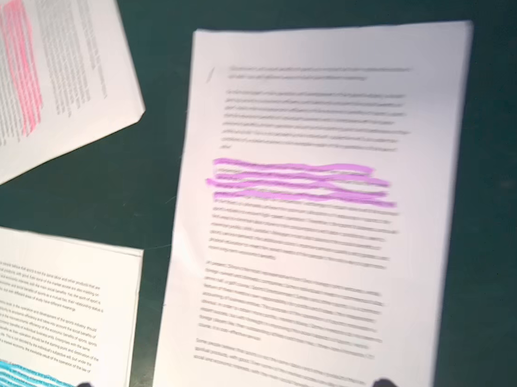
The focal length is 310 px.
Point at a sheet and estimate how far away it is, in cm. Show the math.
Pixel: (308, 268)
Endpoints: (176, 209), (447, 238)
Span in the image = sqrt((447 - 176)^2 + (238 - 209)^2) = 273 px
Physical span: about 21.4 cm
Depth = focal length * physical span / span in the image = 310 * 21.4 / 273 = 24.3 cm
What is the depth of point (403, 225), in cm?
23.2
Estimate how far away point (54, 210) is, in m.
0.325
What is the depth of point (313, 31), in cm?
25.6
